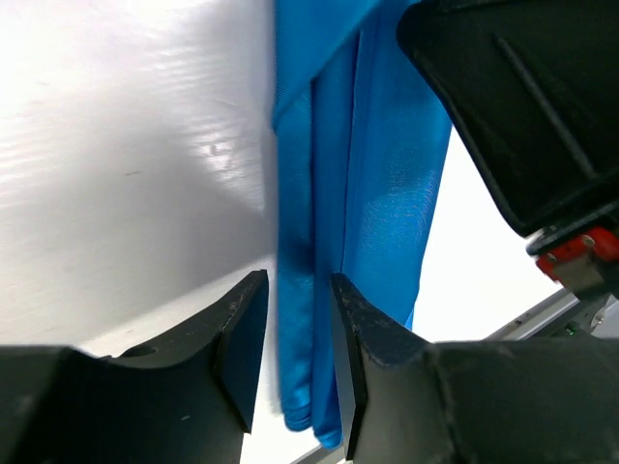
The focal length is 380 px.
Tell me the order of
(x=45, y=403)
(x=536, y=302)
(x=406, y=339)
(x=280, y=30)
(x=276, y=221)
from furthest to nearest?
(x=536, y=302)
(x=276, y=221)
(x=280, y=30)
(x=406, y=339)
(x=45, y=403)

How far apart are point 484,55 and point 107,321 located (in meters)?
0.15

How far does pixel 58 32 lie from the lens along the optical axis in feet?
0.32

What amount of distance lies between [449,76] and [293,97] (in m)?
0.05

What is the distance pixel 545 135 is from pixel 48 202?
143 mm

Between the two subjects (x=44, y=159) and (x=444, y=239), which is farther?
(x=444, y=239)

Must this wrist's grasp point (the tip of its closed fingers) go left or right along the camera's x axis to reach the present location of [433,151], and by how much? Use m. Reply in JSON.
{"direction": "right", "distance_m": 0.056}

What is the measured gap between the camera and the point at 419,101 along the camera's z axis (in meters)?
0.14

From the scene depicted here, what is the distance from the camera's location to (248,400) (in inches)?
3.73

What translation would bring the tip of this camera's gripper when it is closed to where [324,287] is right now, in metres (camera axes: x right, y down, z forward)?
(0.011, 0.007, 0.024)

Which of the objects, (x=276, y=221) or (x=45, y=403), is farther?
(x=276, y=221)

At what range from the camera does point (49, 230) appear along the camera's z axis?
0.12m

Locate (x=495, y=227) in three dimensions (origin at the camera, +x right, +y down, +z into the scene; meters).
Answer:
(0.127, -0.007, 0.260)

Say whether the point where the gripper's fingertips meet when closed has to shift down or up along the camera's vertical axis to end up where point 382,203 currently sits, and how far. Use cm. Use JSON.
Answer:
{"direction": "up", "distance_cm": 3.1}

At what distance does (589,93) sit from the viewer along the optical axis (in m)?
0.09

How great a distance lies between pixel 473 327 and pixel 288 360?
188mm

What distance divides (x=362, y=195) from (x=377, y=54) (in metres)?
0.05

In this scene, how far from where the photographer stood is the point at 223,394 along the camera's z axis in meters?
0.07

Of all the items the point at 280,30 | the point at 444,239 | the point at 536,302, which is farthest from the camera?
the point at 536,302

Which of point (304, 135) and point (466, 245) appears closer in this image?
point (304, 135)

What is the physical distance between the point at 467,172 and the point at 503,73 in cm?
11.9

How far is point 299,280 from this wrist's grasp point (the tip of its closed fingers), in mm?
21

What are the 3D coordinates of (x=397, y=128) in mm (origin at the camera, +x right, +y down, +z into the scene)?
(33, -42, 147)

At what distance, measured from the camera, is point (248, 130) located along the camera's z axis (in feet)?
0.45

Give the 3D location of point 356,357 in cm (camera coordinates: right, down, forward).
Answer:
(0.8, 2.1, 6.7)

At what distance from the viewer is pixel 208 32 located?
0.382 ft

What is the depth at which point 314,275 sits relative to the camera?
171 millimetres
